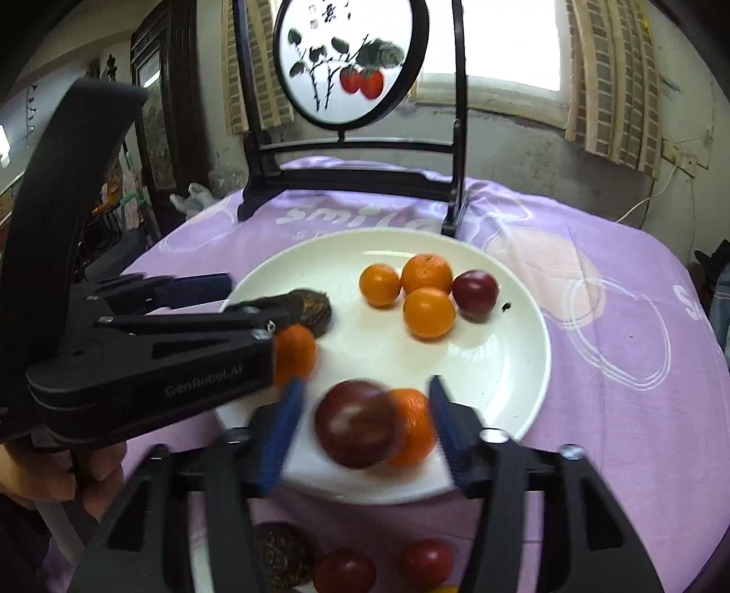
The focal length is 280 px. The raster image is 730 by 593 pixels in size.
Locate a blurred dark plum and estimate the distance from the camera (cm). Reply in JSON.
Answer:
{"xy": [356, 424], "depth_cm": 10.8}

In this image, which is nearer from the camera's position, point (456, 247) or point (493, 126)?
point (456, 247)

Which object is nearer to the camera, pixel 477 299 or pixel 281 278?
pixel 477 299

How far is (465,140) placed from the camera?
0.280 metres

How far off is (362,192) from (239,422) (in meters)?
0.354

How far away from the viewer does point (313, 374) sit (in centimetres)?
19.7

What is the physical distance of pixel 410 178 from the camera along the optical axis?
35.3 centimetres

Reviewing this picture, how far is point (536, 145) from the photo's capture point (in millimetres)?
671

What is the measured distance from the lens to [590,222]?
1.060 ft

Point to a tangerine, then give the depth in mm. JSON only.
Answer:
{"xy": [418, 424], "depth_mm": 130}

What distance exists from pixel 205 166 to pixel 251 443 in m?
1.648

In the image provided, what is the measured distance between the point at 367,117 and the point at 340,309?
24.7 centimetres

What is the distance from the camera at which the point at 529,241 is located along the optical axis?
0.296 metres

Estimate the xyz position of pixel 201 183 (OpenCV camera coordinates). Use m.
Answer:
(-0.901, -0.696, 1.231)

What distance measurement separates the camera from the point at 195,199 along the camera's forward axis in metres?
0.958

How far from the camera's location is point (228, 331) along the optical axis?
93mm

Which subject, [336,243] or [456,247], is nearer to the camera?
[456,247]

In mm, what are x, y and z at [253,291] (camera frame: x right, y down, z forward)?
(-102, -17, 240)

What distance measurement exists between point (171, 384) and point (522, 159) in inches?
40.20
